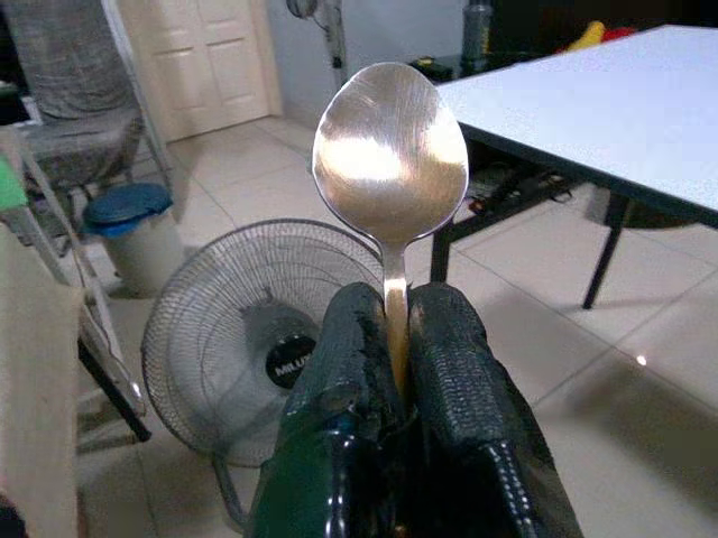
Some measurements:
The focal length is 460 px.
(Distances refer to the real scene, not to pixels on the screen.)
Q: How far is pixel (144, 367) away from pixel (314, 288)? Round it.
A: 0.28 m
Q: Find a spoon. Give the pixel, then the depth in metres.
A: (390, 156), 0.12 m
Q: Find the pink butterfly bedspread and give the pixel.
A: no pink butterfly bedspread visible
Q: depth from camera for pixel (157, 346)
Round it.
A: 0.70 m
